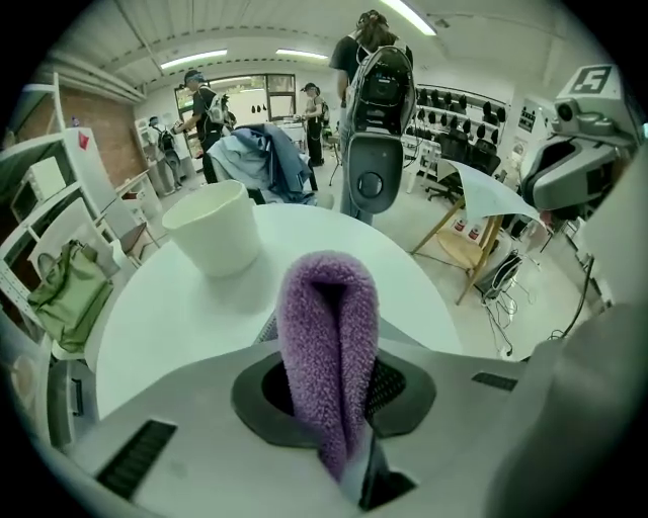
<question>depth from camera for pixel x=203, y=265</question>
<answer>14.2 cm.</answer>
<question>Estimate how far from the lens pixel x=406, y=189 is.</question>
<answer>210.1 cm.</answer>
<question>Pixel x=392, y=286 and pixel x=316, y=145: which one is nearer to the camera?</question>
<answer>Pixel x=392, y=286.</answer>
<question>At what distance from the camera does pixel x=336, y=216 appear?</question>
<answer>26.0 cm.</answer>
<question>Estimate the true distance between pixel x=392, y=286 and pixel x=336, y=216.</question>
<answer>15.4 cm.</answer>
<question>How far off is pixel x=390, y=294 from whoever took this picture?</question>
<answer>15.7 cm.</answer>
